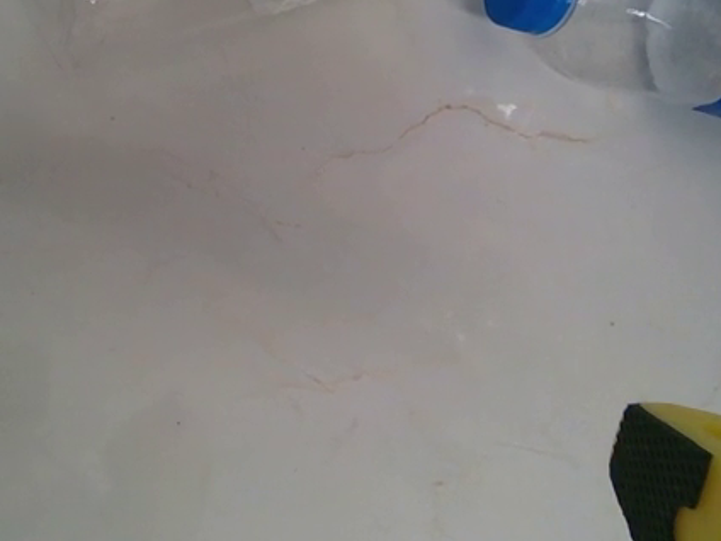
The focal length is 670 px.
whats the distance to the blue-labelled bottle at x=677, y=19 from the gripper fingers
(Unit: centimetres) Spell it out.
twenty-three centimetres
